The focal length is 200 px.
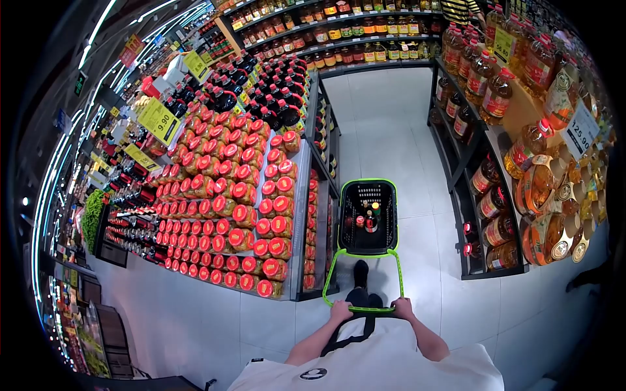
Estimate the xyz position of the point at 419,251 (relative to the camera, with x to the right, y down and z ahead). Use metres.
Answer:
(0.851, 0.501, 1.476)

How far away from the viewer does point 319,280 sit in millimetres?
1123

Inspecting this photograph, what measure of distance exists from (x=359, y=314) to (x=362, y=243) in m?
0.931

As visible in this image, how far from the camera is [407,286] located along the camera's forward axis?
4.568 ft

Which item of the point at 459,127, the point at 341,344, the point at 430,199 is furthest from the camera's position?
the point at 430,199

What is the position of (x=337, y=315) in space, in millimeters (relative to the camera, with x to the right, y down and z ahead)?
(72, 445, 622)

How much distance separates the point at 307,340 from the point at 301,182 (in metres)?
0.661

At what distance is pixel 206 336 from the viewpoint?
68.57 inches

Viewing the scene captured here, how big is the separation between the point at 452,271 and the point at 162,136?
81.23 inches

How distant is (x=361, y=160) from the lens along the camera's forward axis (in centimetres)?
200.9

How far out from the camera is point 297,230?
83.5 cm

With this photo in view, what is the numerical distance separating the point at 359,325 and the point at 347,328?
4.1 cm

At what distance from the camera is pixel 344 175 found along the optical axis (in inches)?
77.09

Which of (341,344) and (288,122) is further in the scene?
(288,122)

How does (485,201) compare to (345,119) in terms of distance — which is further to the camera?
(345,119)

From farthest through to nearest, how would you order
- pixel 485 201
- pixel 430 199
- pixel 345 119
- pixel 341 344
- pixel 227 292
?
pixel 345 119
pixel 227 292
pixel 430 199
pixel 485 201
pixel 341 344

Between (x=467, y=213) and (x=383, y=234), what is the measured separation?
2.340ft

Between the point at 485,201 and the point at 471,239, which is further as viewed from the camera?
the point at 471,239

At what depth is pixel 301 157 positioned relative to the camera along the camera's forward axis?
3.222 feet

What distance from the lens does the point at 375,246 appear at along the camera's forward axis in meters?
1.512

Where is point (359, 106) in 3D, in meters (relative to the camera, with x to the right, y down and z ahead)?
(0.533, -1.099, 2.357)

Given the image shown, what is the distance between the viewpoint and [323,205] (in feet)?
4.285

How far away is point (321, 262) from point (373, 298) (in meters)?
0.550
